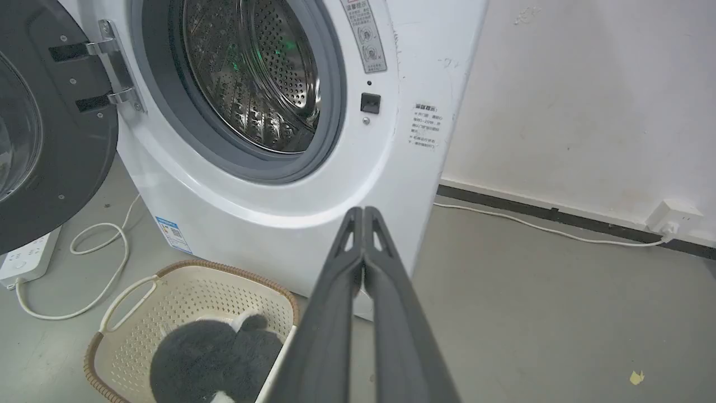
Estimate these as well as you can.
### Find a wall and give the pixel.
column 552, row 134

